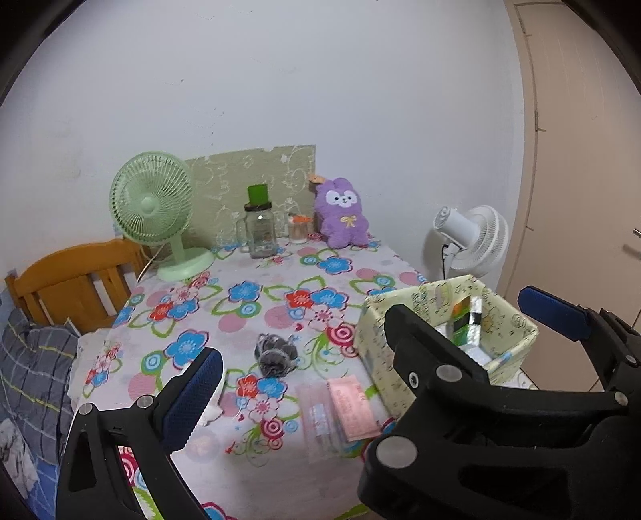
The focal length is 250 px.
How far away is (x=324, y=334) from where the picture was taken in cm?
39.0

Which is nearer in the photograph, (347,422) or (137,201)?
(347,422)

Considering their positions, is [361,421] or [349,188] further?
[349,188]

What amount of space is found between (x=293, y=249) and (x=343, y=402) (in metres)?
0.481

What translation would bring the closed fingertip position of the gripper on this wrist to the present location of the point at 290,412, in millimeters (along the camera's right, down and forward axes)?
(-39, 127, 137)

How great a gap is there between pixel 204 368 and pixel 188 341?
332 mm

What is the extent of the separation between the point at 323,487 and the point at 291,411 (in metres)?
0.106

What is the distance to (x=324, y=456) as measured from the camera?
21.6 cm

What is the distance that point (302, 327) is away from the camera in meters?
0.403

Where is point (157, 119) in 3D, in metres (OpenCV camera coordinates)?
(-0.479, -0.464, 0.476)

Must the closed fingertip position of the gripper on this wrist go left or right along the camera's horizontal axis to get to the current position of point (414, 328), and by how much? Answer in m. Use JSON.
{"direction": "right", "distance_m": 0.033}

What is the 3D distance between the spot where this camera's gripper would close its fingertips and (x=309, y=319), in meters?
0.296

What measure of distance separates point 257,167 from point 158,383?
1.998 feet

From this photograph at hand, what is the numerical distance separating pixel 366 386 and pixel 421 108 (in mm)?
874

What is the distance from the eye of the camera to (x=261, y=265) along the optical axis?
0.601 metres

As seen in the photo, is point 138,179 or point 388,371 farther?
point 138,179

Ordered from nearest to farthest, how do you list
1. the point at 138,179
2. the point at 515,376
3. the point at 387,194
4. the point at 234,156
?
the point at 515,376
the point at 138,179
the point at 234,156
the point at 387,194

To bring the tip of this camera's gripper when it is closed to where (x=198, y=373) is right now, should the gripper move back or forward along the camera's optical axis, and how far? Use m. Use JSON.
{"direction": "back", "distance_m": 0.041}

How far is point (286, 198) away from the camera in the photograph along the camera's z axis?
72.1 cm

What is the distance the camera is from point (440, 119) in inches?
27.38

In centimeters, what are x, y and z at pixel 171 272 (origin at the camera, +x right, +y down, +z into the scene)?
(-38.7, -1.8, 54.5)

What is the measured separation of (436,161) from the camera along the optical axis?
77.8 centimetres

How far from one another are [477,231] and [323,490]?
865 millimetres

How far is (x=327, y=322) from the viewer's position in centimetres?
41.3

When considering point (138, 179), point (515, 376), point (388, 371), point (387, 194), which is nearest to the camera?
point (388, 371)

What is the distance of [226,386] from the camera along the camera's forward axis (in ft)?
0.970

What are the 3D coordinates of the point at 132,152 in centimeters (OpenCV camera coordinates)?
(-57.0, -38.0, 49.6)
